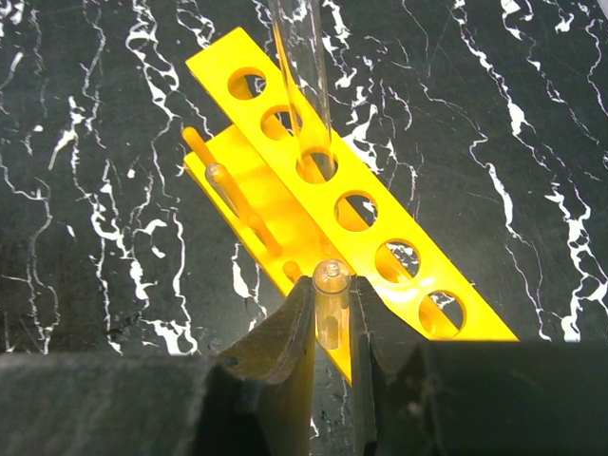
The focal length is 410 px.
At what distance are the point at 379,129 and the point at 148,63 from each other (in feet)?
0.66

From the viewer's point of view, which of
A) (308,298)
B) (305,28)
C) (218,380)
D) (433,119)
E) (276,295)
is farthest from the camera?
(433,119)

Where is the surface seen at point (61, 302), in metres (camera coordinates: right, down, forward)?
(-0.169, 0.052, 0.300)

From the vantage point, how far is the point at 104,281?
0.30 m

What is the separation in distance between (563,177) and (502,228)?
0.06 metres

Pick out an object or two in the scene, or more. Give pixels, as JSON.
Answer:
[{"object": "clear tube", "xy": [331, 286]}, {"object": "yellow holed rack", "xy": [353, 209]}]

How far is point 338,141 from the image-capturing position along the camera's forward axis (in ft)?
0.70

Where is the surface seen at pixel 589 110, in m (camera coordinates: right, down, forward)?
(0.222, -0.092, 0.301)

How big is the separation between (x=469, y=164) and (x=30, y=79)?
0.36m

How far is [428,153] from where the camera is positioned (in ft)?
1.00

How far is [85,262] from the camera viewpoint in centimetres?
30.7

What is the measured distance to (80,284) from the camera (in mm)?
303

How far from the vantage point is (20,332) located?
11.70 inches

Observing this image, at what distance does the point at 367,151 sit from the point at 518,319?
0.16m

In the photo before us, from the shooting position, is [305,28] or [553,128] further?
[553,128]

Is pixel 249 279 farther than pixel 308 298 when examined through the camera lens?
Yes

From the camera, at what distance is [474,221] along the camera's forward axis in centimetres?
28.6

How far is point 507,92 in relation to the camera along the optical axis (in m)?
0.31
